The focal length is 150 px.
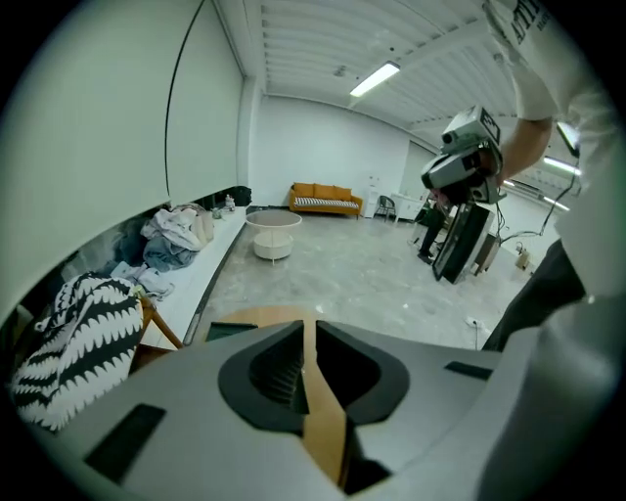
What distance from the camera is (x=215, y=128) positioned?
1177 mm

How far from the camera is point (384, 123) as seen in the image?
3.20m

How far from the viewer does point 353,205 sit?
3.53m

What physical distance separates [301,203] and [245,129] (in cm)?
182.1

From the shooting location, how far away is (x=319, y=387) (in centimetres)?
31.0

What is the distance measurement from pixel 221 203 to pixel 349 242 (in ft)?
6.67

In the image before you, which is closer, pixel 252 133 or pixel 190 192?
pixel 190 192

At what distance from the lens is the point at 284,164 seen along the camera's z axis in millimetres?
3212

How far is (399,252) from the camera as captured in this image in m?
2.24

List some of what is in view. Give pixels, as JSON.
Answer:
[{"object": "container", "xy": [231, 332]}]

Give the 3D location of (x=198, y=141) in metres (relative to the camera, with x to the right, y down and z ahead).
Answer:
(-1.034, -0.972, 0.929)

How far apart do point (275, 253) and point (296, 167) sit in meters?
2.72

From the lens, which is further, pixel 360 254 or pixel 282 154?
pixel 282 154

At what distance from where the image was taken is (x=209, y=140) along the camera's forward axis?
1.13 m

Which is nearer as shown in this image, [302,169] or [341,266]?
[341,266]

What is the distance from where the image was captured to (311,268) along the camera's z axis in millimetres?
1601

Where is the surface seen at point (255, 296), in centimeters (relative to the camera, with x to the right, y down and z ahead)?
(-48.8, 38.2, 115.5)

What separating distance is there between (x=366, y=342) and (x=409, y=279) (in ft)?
6.34
